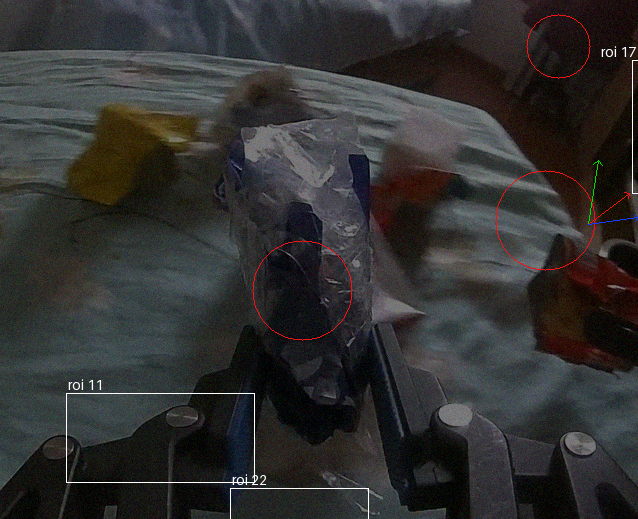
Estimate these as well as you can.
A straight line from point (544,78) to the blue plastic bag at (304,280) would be 256.6 cm long.
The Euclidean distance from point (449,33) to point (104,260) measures 166.5 cm.
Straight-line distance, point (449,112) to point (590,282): 28.8 cm.
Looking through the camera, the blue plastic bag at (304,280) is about 11.1 cm away.
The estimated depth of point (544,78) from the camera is 204.9 cm.
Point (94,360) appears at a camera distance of 15.5 cm.
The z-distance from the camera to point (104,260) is 18.9 cm.
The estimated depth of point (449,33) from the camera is 144.8 cm.
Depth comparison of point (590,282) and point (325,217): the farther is point (590,282).
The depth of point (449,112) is 41.5 cm.
